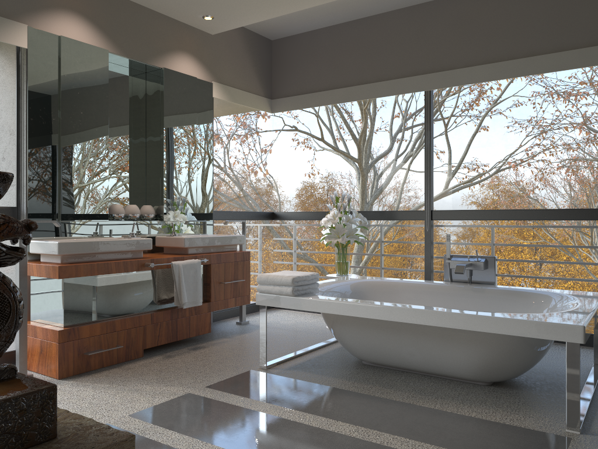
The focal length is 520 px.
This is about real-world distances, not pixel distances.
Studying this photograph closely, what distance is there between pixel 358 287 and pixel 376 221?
39.7m

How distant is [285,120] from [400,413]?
6507mm

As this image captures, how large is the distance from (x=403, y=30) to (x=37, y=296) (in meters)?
3.86

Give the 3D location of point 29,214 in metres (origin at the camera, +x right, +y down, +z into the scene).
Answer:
(-1.84, -0.03, 3.53)

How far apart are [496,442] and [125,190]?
341cm

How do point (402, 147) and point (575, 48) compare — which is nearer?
point (575, 48)

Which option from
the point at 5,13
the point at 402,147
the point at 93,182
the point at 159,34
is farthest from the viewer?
the point at 402,147

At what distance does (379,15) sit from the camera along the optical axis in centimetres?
504

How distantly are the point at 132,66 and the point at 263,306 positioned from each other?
2421 mm

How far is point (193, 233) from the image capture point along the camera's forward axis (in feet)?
15.7

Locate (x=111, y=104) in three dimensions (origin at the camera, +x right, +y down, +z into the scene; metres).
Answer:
(-1.56, -0.95, 4.32)

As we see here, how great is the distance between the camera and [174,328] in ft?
13.1

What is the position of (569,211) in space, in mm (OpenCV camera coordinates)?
(2158, -63, 4129)

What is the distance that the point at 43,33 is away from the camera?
361 centimetres

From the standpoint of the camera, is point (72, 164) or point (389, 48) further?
point (389, 48)

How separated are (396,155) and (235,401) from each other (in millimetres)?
16102

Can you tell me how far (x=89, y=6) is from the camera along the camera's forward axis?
392cm

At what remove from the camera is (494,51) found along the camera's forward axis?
174 inches

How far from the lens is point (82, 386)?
3.08 metres

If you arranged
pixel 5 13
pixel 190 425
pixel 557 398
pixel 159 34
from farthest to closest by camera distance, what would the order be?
1. pixel 159 34
2. pixel 5 13
3. pixel 557 398
4. pixel 190 425

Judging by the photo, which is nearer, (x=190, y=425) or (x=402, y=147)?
(x=190, y=425)

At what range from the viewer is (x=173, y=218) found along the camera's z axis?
180 inches

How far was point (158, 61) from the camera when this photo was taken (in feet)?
14.7
